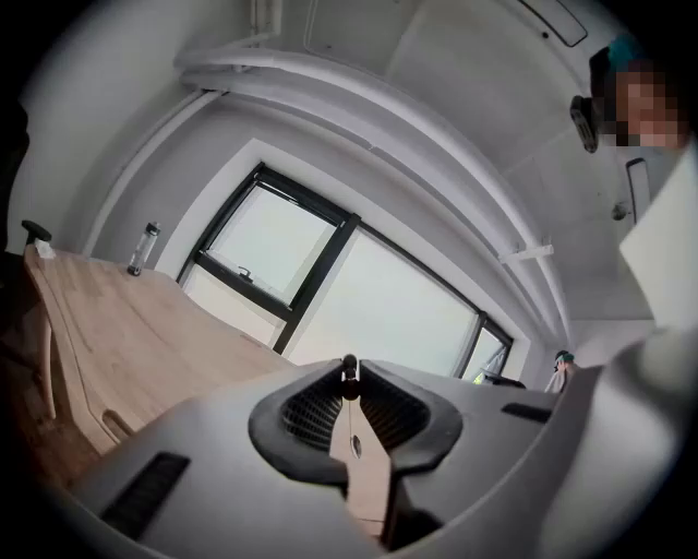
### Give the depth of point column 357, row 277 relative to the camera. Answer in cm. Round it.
132 centimetres

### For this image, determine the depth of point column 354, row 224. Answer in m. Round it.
1.25 metres

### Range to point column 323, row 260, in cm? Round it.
116 centimetres

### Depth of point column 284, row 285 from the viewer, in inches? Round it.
47 inches

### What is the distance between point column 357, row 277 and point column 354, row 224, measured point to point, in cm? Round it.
42 centimetres

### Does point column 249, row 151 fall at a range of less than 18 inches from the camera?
no

